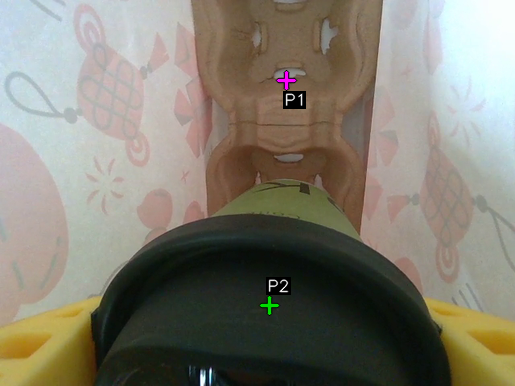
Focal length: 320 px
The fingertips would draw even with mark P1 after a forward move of 17cm.
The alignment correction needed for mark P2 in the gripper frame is 0cm to the right and 3cm up.
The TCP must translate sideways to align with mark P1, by 2cm to the right.
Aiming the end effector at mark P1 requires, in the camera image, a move up.
